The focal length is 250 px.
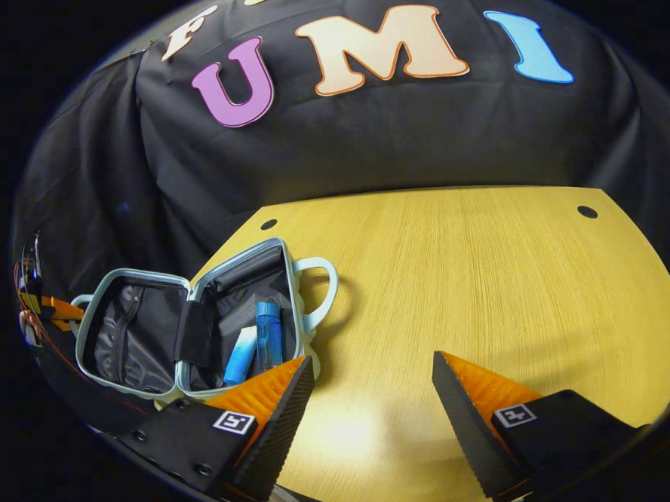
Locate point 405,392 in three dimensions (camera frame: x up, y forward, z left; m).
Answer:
(-0.193, 0.235, -0.078)

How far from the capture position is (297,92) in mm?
497

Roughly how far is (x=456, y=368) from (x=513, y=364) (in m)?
0.189

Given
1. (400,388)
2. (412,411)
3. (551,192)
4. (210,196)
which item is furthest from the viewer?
(210,196)

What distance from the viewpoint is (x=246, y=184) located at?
0.765 meters

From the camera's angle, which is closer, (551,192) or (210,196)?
(551,192)

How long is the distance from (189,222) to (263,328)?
2.780ft

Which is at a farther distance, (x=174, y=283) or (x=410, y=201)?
(x=410, y=201)

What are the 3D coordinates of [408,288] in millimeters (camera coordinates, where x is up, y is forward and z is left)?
(-68, 370, -117)

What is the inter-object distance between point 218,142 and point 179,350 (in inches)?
27.48

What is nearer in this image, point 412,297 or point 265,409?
point 265,409

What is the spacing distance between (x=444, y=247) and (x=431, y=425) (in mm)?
344

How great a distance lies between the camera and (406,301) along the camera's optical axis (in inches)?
13.87

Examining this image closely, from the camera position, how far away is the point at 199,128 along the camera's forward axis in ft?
2.086

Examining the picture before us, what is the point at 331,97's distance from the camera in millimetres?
491

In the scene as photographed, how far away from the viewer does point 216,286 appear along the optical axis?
49.0 centimetres

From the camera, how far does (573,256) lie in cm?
27.5

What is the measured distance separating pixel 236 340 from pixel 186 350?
3.83 inches

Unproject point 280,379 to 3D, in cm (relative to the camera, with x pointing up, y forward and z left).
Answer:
(-8.1, 11.7, 3.4)

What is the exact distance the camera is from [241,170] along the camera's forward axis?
28.61 inches

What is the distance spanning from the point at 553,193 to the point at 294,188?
757 millimetres

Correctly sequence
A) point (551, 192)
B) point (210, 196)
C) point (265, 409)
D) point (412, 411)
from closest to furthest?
1. point (265, 409)
2. point (412, 411)
3. point (551, 192)
4. point (210, 196)

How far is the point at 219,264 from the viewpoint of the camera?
48.7cm
